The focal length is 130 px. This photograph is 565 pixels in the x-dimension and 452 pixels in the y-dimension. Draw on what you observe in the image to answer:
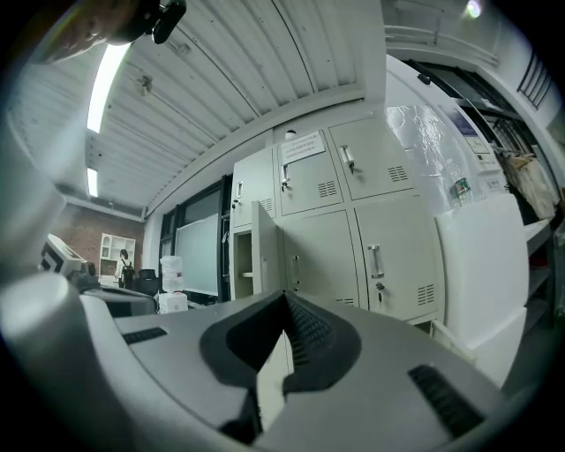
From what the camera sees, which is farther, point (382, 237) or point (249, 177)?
point (249, 177)

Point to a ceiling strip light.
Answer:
[103,71]

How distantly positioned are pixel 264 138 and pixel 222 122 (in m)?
0.648

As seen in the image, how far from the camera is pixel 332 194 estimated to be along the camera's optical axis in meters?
0.507

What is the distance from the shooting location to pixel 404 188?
0.390 m

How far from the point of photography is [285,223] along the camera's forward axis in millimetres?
567

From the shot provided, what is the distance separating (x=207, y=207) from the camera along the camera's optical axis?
2.237 m

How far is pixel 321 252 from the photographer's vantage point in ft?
1.569

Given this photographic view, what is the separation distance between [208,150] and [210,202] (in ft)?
2.960

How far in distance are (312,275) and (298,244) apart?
134 millimetres

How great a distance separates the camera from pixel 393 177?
415mm

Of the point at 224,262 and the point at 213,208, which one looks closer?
the point at 224,262

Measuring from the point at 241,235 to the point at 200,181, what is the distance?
80.66 inches

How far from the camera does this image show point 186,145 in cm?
160.2

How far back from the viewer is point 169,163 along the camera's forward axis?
183.4cm

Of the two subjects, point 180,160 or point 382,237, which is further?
point 180,160

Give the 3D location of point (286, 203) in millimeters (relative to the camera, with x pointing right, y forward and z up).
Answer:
(8, 586, 103)

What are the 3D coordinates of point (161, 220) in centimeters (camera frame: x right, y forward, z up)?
(-344.2, 296.2, 18.0)
